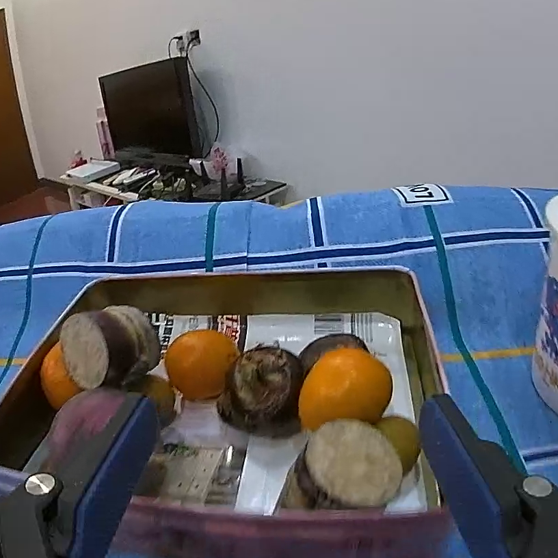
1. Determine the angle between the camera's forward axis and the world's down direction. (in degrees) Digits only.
59
